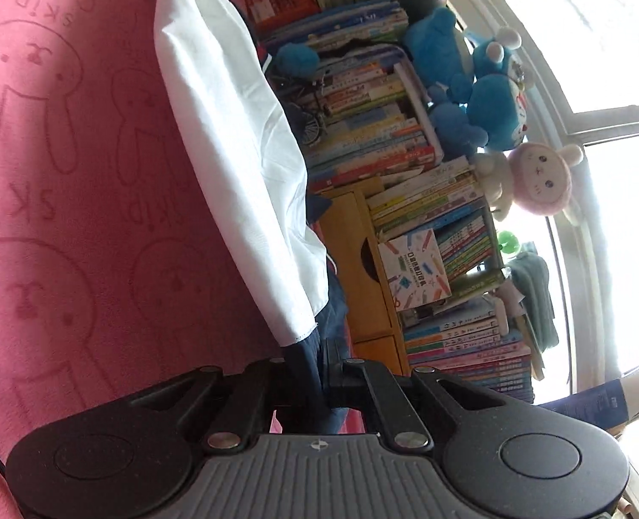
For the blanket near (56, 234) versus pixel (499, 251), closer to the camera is the blanket near (56, 234).
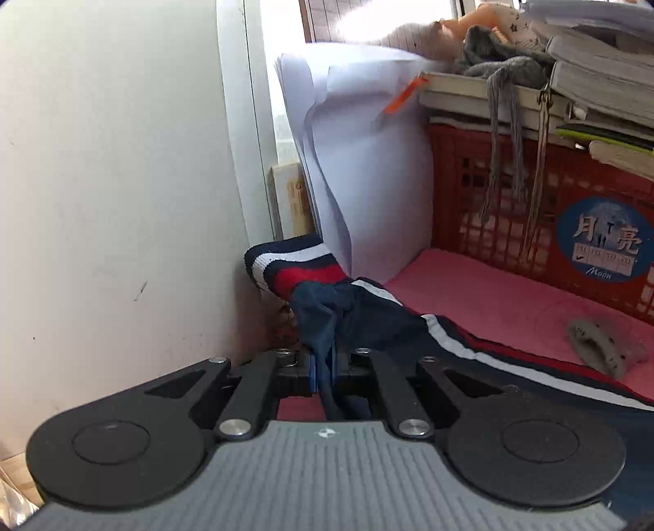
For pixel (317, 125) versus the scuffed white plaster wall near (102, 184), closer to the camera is the scuffed white plaster wall near (102, 184).
